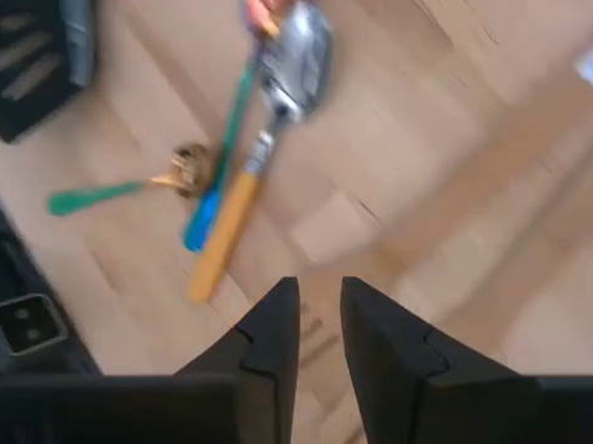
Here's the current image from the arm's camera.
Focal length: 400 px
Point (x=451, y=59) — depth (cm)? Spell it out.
twenty-one centimetres
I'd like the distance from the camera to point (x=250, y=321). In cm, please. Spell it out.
eight centimetres
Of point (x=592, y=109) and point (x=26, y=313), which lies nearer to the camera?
point (x=592, y=109)
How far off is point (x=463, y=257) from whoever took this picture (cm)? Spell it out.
twenty-one centimetres
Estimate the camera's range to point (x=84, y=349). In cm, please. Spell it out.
thirty-two centimetres
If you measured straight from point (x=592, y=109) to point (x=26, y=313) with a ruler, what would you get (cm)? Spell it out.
thirty-eight centimetres
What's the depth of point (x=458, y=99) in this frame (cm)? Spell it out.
twenty-one centimetres
